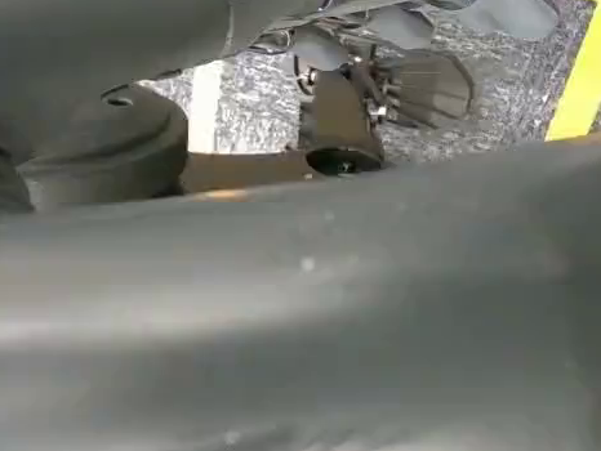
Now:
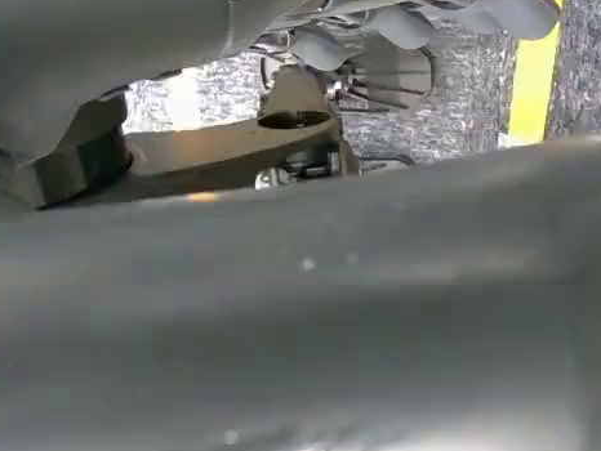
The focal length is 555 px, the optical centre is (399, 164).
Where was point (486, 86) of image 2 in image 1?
[520, 126]
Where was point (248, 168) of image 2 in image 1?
hidden
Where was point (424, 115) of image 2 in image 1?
[451, 138]
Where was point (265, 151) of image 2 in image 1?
hidden
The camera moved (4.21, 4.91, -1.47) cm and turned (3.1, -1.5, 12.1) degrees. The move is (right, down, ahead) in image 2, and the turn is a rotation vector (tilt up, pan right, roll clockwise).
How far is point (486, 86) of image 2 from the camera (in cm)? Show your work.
Match in image 1: (520, 126)
Lens distortion: small
With the camera's turn undone = (520, 126) rotated by (-3.1, 1.5, -12.1) degrees = (527, 130)
Disparity in y = 130 - 86 = 44 px
Pixels from centre = 130 - 164 = -34 px
Depth = (focal length · move down - pixels from centre · move ahead) / disparity = (555 · 4.91 - (-34) · (-1.47)) / 44 = (2725.05 - 49.98) / 44 = 2675.07 / 44 = 60.8 cm
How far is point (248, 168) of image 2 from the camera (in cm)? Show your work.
Match in image 1: hidden, so can't triangulate
Estimated depth ≈ 27.5 cm
